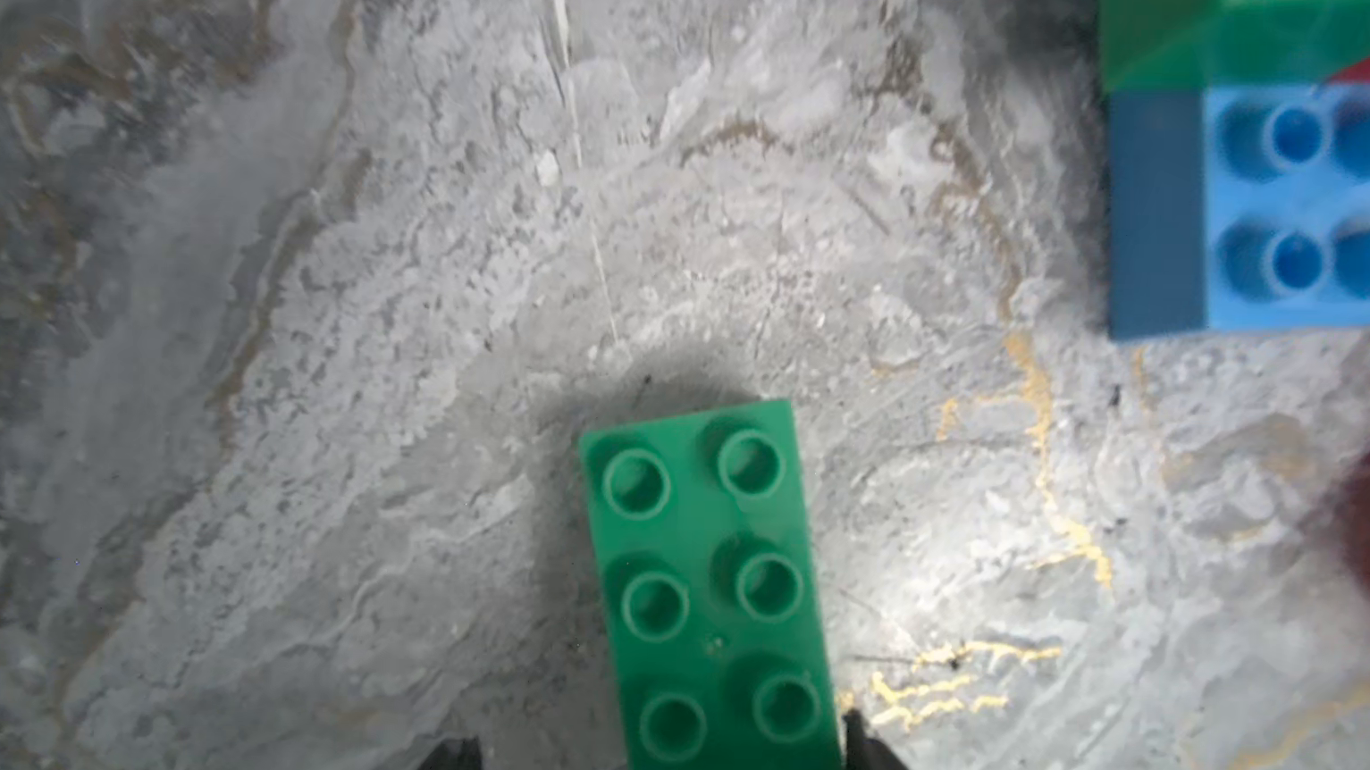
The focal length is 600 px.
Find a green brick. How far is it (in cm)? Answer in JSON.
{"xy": [697, 512], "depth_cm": 8.4}
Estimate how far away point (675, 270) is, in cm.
10.5
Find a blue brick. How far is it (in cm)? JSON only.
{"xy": [1269, 229], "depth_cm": 8.7}
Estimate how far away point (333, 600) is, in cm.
10.7
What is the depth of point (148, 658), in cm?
10.8
